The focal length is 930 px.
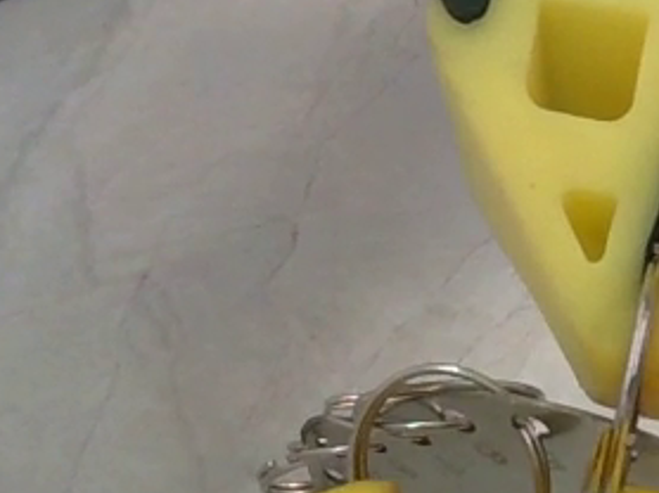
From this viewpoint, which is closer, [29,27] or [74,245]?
[74,245]

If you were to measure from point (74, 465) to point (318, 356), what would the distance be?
3.11 inches

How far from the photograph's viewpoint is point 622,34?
81 mm

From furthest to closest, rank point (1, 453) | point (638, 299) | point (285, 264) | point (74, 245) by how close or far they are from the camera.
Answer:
point (74, 245), point (285, 264), point (1, 453), point (638, 299)

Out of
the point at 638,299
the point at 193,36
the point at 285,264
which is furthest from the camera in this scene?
the point at 193,36

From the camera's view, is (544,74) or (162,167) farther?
(162,167)

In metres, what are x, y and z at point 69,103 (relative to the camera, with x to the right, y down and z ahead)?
(-0.107, -0.061, 0.411)

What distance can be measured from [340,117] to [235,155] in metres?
0.04

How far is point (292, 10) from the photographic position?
0.42 m

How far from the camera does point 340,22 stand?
41.3cm

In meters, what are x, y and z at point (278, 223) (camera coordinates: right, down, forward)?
(-0.017, -0.009, 0.346)

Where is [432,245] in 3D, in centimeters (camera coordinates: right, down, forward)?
(3.6, -0.1, 32.5)

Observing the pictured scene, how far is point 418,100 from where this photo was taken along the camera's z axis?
0.37 meters

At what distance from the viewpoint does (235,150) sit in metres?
0.37

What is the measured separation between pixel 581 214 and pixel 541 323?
0.22 m

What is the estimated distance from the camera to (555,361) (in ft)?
0.94

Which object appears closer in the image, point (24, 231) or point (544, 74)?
point (544, 74)

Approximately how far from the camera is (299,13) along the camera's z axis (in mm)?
423

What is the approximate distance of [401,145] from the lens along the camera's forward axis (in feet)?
1.18

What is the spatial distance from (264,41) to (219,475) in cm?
20.2

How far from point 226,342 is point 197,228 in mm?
53

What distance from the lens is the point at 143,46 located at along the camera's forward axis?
1.398ft
